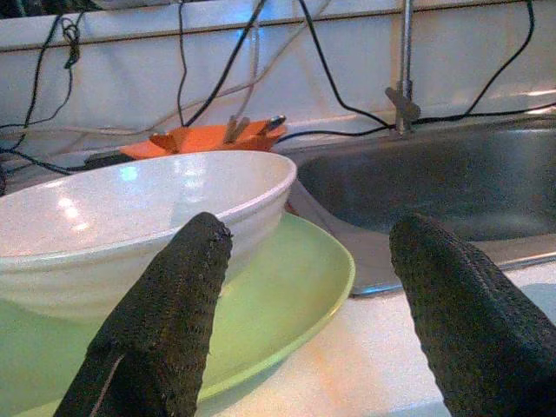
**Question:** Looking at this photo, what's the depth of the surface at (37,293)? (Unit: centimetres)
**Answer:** 12.3 cm.

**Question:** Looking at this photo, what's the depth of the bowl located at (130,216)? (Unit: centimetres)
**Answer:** 23.0 cm.

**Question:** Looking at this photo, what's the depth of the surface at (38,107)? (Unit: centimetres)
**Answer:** 53.9 cm.

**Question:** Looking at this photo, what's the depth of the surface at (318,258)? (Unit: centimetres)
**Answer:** 21.9 cm.

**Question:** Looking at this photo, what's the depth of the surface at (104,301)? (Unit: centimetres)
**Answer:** 12.8 cm.

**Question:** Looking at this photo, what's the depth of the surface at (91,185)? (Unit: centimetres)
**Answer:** 22.7 cm.

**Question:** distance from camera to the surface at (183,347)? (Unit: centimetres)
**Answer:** 6.7 cm.

